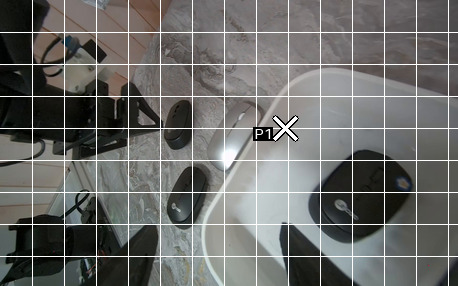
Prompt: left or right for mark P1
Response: Right.

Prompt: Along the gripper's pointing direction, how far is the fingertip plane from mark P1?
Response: 154 millimetres.

